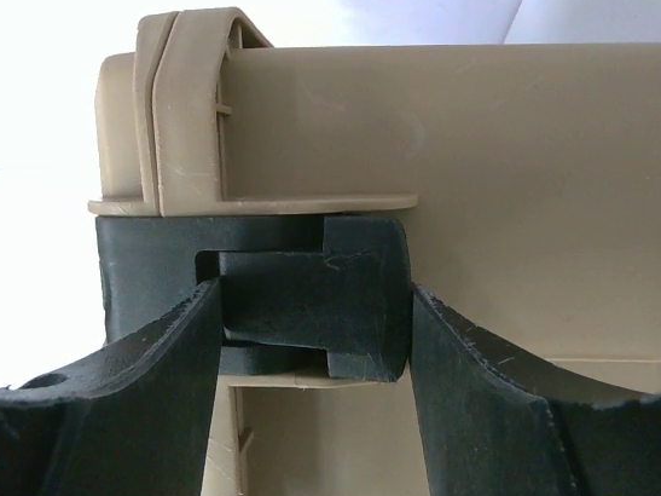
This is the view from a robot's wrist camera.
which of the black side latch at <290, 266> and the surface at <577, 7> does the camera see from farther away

surface at <577, 7>

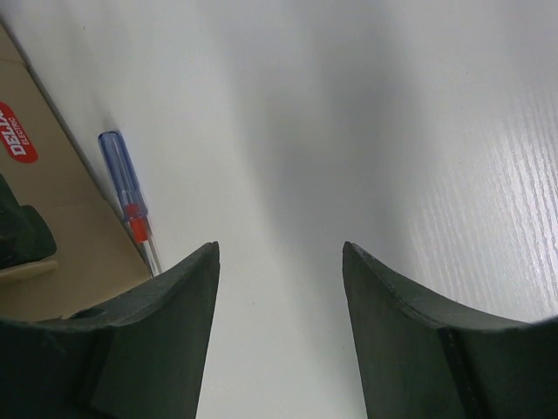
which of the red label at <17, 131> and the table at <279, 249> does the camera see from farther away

red label

